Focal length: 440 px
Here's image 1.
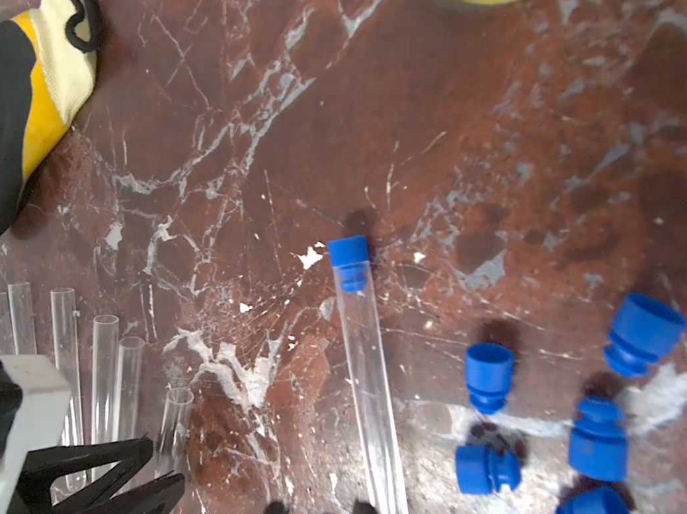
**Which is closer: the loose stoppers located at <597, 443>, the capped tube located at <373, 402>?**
The loose stoppers

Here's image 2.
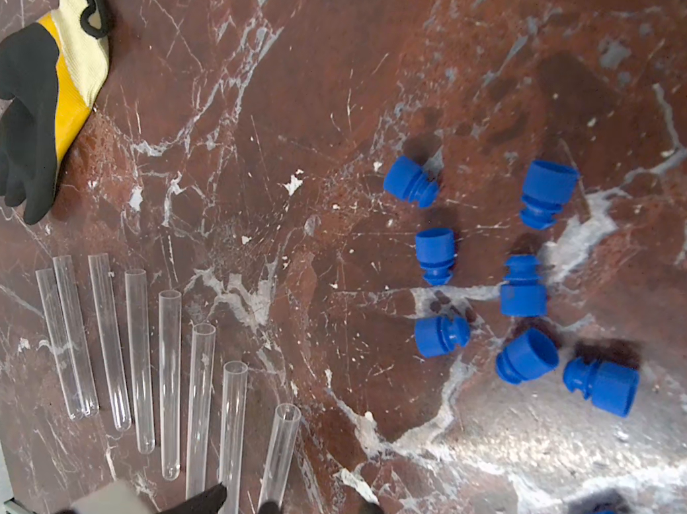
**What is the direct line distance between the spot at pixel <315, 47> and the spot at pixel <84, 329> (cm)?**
Around 34.4 cm

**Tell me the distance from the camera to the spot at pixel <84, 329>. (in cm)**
Around 41.1 cm

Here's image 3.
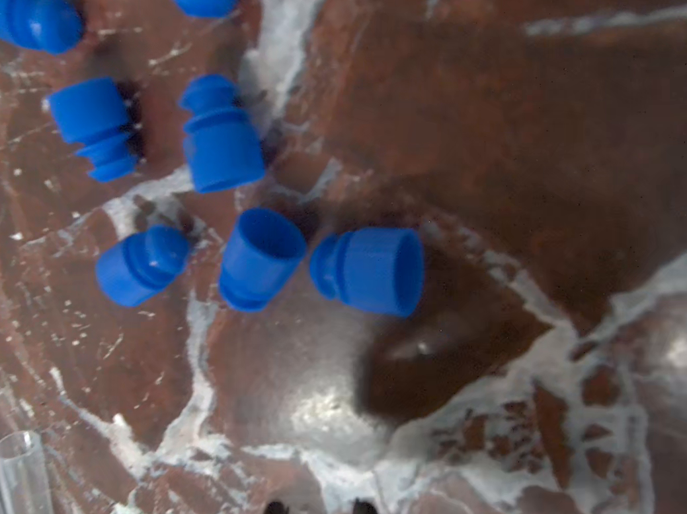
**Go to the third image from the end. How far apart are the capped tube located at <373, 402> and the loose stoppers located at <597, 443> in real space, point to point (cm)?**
Around 8.4 cm

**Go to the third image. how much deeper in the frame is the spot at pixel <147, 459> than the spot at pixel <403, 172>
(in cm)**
Around 5.7 cm

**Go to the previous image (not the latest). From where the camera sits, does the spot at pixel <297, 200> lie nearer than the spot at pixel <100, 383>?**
Yes

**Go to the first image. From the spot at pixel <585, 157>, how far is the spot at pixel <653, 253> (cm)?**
Around 3.3 cm

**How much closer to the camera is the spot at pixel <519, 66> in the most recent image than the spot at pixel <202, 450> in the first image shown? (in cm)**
18.0 cm

